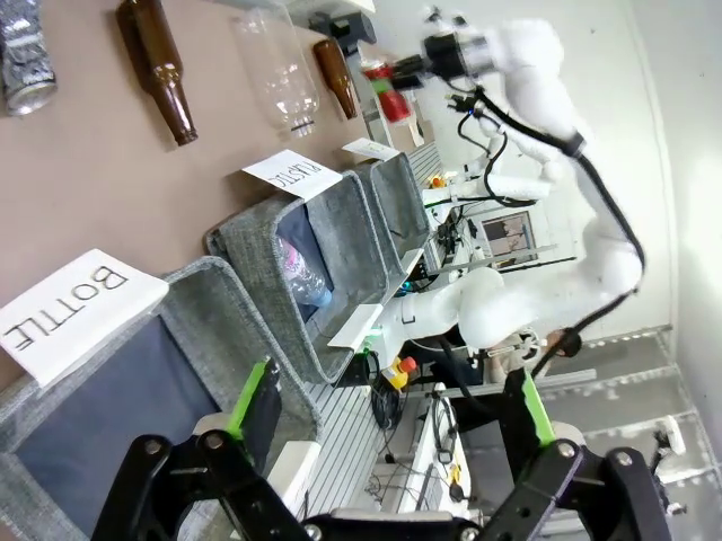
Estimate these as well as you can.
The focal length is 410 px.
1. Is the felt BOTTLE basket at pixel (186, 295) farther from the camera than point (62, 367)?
Yep.
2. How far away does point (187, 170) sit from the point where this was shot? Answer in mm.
About 460 millimetres.
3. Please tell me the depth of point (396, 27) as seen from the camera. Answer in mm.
Maybe 2883 millimetres.
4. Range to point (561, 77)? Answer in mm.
I'd say 2708 millimetres.
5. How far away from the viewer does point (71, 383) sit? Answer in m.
Roughly 0.269 metres from the viewpoint.
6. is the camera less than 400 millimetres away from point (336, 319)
Nope.
